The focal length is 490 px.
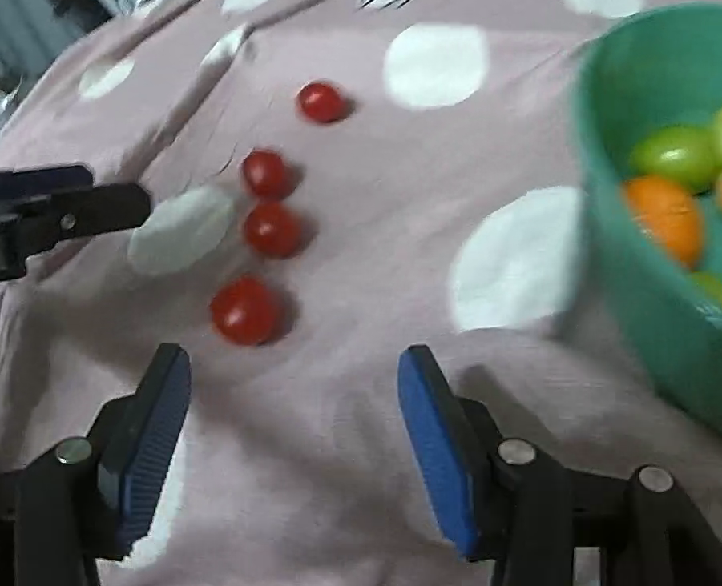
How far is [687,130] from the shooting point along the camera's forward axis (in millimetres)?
187

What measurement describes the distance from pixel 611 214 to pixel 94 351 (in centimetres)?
21.1

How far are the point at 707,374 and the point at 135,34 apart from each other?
61.4 centimetres

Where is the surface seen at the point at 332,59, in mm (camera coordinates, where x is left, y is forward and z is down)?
(18, 322, -166)

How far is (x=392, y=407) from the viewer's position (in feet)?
0.530

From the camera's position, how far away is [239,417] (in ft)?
0.594

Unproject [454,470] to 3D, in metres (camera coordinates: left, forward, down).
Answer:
(-0.017, 0.080, 0.031)

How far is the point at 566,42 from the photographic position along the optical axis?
249mm

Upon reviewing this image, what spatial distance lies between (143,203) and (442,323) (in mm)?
128

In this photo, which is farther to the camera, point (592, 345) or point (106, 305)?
point (106, 305)

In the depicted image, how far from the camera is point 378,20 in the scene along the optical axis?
1.204ft

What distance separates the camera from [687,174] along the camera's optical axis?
0.610 feet

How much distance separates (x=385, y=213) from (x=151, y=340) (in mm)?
134

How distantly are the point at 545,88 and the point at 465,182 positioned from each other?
0.267 ft

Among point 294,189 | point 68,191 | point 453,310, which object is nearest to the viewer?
point 68,191

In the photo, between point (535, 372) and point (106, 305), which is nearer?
point (535, 372)

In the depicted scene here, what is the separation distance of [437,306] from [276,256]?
0.280ft

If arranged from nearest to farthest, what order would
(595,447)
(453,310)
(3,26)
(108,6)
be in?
(595,447), (453,310), (108,6), (3,26)

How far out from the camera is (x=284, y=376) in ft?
0.663

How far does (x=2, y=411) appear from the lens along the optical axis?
21.3cm

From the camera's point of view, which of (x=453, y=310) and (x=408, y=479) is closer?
(x=408, y=479)

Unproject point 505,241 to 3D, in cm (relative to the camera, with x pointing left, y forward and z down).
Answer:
(-5.9, 19.5, -2.0)

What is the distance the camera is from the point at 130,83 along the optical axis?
0.430 metres
